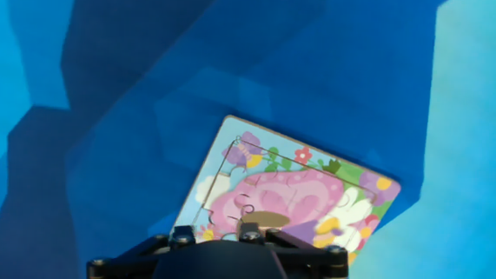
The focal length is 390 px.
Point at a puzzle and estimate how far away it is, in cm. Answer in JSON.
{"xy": [273, 182], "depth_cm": 29.6}
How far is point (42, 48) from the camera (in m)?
0.254
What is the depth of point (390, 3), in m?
0.256
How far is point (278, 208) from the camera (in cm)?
30.4
